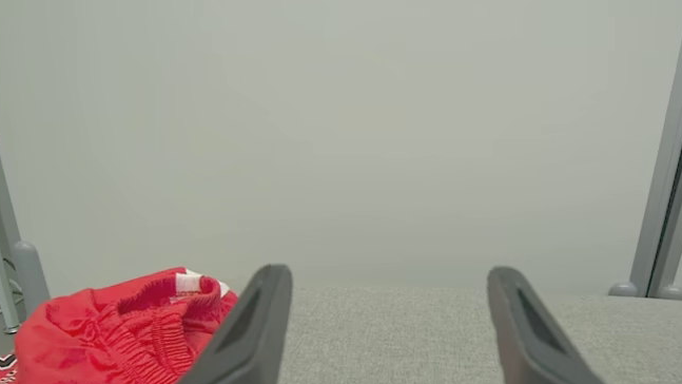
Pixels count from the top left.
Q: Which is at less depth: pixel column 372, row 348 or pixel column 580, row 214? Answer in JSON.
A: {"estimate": "pixel column 372, row 348"}
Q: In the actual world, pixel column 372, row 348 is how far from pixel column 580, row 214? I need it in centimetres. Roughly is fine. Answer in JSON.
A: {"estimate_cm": 46}
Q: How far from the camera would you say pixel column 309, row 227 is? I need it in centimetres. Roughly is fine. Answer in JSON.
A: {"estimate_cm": 78}
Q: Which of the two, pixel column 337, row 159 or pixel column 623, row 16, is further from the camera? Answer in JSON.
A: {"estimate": "pixel column 337, row 159"}
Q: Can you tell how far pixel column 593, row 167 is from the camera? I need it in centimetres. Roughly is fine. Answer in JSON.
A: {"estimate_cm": 67}
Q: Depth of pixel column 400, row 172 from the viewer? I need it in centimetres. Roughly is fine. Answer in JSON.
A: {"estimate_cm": 73}
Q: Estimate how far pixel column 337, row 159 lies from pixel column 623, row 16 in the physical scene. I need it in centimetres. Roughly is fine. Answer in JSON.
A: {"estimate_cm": 41}
